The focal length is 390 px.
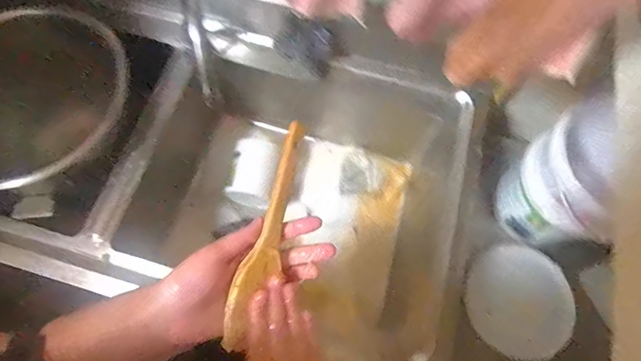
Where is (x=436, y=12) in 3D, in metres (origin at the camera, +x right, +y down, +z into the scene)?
(0.081, -0.117, 0.275)

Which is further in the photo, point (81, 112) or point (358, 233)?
point (358, 233)

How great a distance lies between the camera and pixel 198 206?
901 millimetres

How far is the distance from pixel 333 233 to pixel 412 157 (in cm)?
25.0

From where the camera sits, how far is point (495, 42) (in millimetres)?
274

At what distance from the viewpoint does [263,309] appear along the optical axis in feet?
1.13

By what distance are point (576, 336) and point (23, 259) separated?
36.59 inches

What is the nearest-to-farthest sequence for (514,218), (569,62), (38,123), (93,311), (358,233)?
1. (569,62)
2. (93,311)
3. (38,123)
4. (514,218)
5. (358,233)

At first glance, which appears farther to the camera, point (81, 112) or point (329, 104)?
point (329, 104)

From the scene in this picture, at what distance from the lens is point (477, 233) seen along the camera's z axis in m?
0.80

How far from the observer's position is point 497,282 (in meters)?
0.77

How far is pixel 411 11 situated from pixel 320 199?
662mm

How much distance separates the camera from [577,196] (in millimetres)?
610

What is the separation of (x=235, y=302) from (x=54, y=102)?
56.7cm

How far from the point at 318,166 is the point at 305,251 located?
576 millimetres

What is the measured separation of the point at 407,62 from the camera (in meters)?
0.76

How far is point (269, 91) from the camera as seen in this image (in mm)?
920

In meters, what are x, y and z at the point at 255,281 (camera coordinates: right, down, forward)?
(-0.057, 0.089, 0.345)

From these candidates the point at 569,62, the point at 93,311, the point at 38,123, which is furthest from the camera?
the point at 38,123

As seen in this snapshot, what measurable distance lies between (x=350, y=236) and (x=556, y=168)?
42.1cm

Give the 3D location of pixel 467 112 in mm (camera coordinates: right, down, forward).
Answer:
(281, -129, 754)

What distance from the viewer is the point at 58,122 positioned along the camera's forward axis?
0.69 meters
